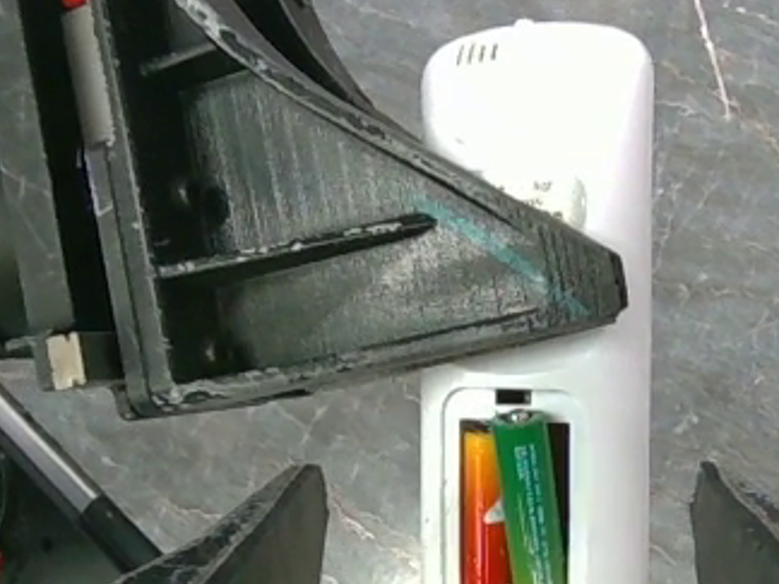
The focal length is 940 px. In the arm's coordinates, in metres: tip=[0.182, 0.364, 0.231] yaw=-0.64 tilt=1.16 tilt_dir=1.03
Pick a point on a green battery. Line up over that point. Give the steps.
Green battery: pixel (532, 529)
Going straight down, the gripper lands at: (534, 506)
Error right in the image ≈ -0.001 m
Error up in the image ≈ -0.003 m
Image right, in the arm's axes = (cos(yaw), sin(yaw)) = (cos(-0.64), sin(-0.64)) = (0.802, -0.597)
Image up, in the arm's axes = (-sin(yaw), cos(yaw)) = (0.597, 0.802)
Move = error right * image right + error up * image up = -0.001 * (0.802, -0.597) + (-0.003) * (0.597, 0.802) = (-0.003, -0.002) m
New position = tip + move = (0.182, 0.364) + (-0.003, -0.002) = (0.179, 0.362) m
Length of the move = sqrt((-0.003)^2 + (-0.002)^2) = 0.004 m
Lined up before the move (within 0.02 m)? 0.004 < 0.02, so yes
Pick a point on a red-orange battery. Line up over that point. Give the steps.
Red-orange battery: pixel (482, 553)
Going straight down, the gripper lands at: (534, 506)
Error right in the image ≈ -0.011 m
Error up in the image ≈ -0.007 m
Image right, in the arm's axes = (cos(yaw), sin(yaw)) = (cos(-0.64), sin(-0.64)) = (0.802, -0.597)
Image up, in the arm's axes = (-sin(yaw), cos(yaw)) = (0.597, 0.802)
Move = error right * image right + error up * image up = -0.011 * (0.802, -0.597) + (-0.007) * (0.597, 0.802) = (-0.013, 0.001) m
New position = tip + move = (0.182, 0.364) + (-0.013, 0.001) = (0.169, 0.365) m
Length of the move = sqrt((-0.013)^2 + 0.001^2) = 0.013 m
Lined up before the move (within 0.02 m)? 0.013 < 0.02, so yes
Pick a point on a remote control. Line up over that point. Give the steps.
Remote control: pixel (602, 229)
Going straight down, the gripper lands at: (534, 506)
Error right in the image ≈ 0.015 m
Error up in the image ≈ 0.049 m
Image right, in the arm's axes = (cos(yaw), sin(yaw)) = (cos(-0.64), sin(-0.64)) = (0.802, -0.597)
Image up, in the arm's axes = (-sin(yaw), cos(yaw)) = (0.597, 0.802)
Move = error right * image right + error up * image up = 0.015 * (0.802, -0.597) + 0.049 * (0.597, 0.802) = (0.041, 0.030) m
New position = tip + move = (0.182, 0.364) + (0.041, 0.030) = (0.223, 0.394) m
Length of the move = sqrt(0.041^2 + 0.030^2) = 0.051 m
Lined up before the move (within 0.02 m)? 0.051 >= 0.02, so no
